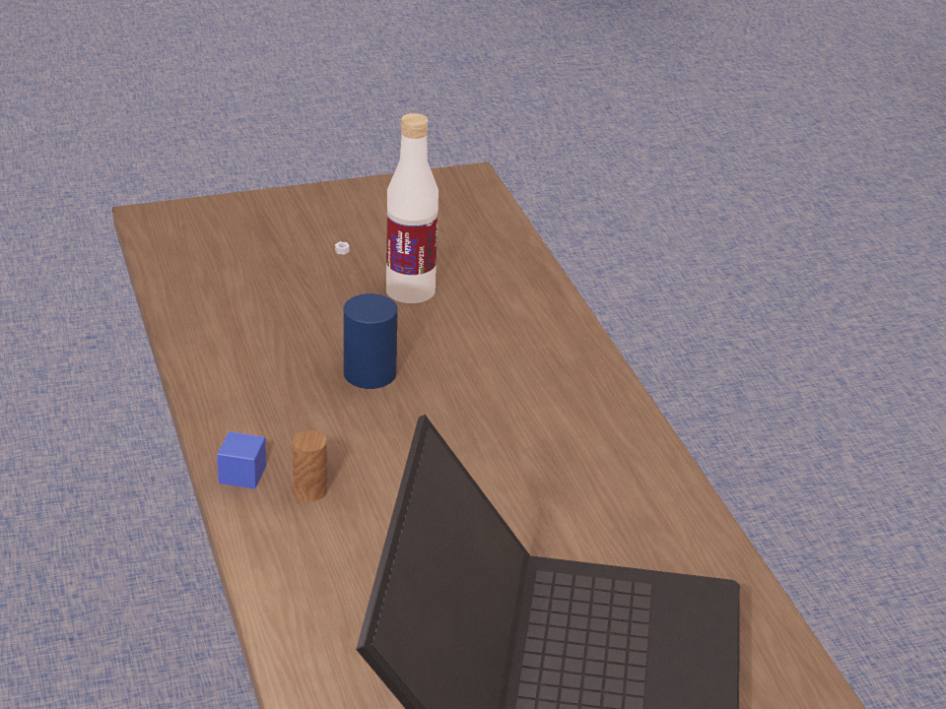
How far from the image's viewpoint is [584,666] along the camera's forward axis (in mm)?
1546

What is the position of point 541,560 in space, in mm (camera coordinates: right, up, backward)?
(67, -201, -1662)

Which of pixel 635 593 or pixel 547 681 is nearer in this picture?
pixel 547 681

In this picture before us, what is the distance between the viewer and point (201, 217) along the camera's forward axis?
7.226ft

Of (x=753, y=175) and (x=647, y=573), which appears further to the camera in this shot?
(x=753, y=175)

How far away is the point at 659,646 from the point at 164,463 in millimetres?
1527

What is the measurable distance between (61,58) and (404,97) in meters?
0.868

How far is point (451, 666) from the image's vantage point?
144.5cm

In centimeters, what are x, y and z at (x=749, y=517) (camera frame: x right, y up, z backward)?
(46.5, -27.4, -286.8)

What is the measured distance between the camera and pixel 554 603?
5.287ft

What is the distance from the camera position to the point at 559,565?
5.436ft

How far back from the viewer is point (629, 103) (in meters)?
4.144

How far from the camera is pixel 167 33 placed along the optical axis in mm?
4369

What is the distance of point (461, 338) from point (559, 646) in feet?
1.731

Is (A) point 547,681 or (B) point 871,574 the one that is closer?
(A) point 547,681

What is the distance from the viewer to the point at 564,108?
13.475 ft

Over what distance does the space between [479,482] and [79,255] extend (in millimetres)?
1903
